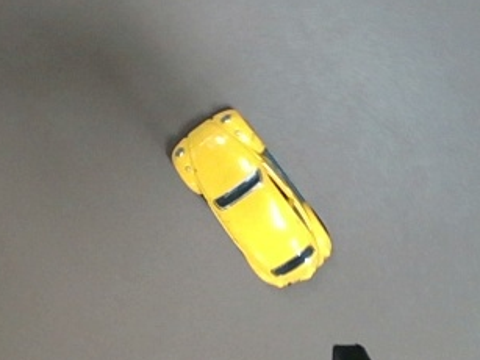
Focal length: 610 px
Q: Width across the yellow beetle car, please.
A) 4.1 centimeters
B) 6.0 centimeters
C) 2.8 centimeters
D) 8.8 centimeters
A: A
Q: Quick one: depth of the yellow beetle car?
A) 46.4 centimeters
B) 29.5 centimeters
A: B
